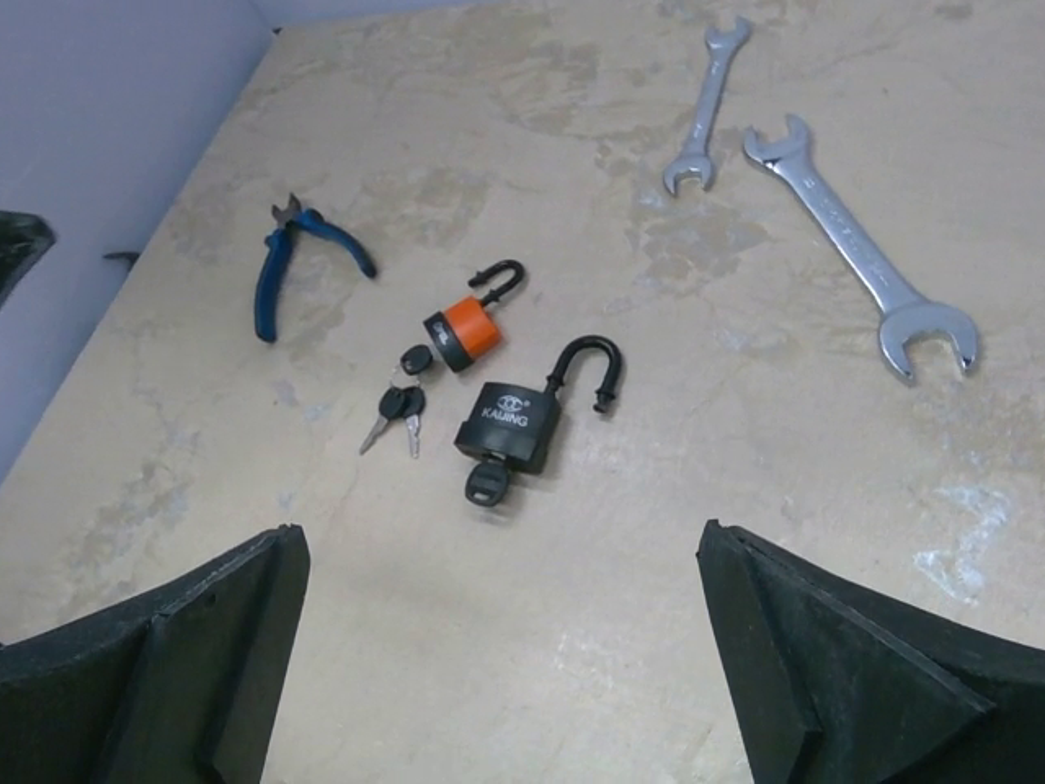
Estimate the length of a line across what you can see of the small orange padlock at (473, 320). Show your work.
Real size ≈ 8.8 cm
Edges: (439, 353), (525, 273)
Apparent size = √((525 − 439)² + (353 − 273)²) = 117 px
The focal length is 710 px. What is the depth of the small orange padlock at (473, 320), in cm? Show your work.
Depth = focal length × real size / apparent size = 710 × 8.8 / 117 = 53.4 cm
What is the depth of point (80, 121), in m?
0.70
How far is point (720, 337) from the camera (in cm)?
44.1
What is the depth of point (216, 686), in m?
0.10
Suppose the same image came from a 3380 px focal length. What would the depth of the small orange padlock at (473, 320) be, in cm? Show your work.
Depth = focal length × real size / apparent size = 3380 × 8.8 / 117 = 254.2 cm
